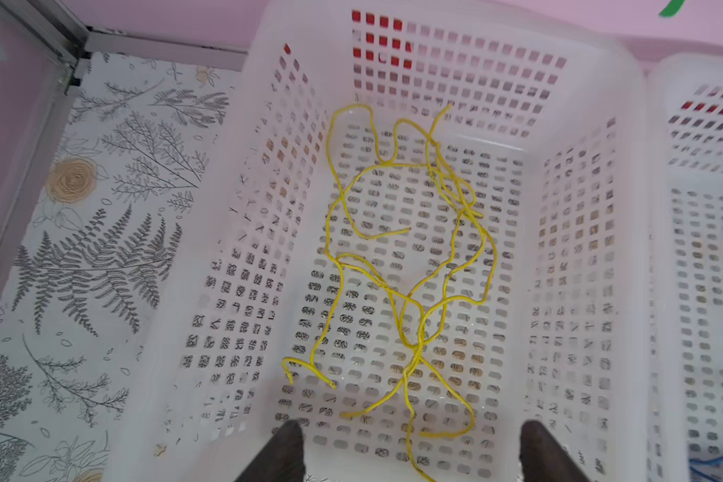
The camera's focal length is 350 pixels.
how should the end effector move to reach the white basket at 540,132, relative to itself Right: 117 millimeters, then up: 24 millimeters, then forward: 262 millimeters
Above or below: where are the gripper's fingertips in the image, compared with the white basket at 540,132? Below
